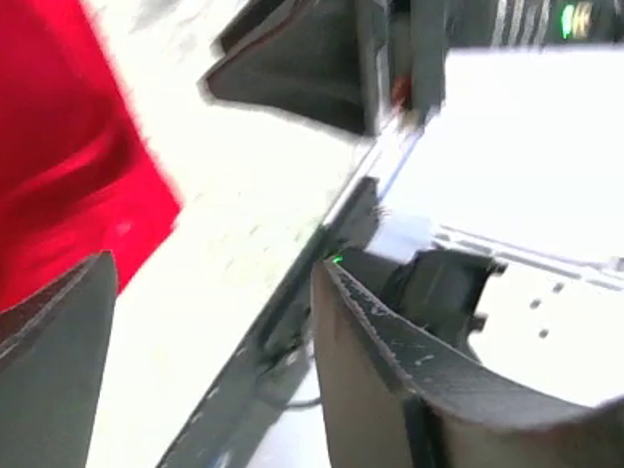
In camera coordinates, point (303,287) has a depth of 52.2 cm.
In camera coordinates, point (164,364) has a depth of 39.1 cm.
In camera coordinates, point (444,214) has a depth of 87.3 cm.
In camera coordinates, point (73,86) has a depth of 26.0 cm.
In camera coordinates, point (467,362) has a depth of 9.1 cm.
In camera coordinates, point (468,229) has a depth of 86.8 cm.
